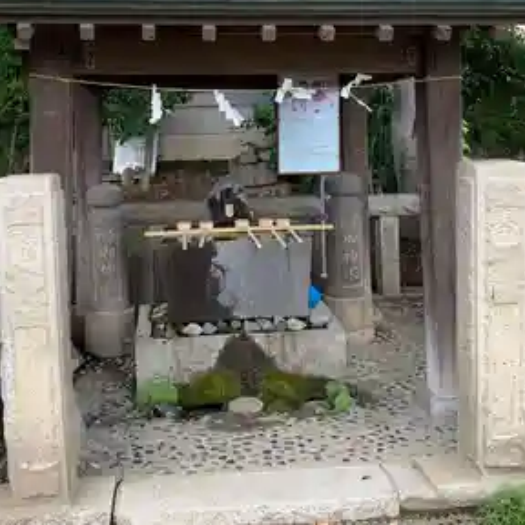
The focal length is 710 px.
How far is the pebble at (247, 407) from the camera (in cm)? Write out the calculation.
Edges: (226, 406), (263, 406)
Physical size ≈ 28.8 cm
Apparent size = 263 - 226 = 37 px
Depth = focal length * physical size / apparent size = 710 * 28.8 / 37 = 552.6 cm
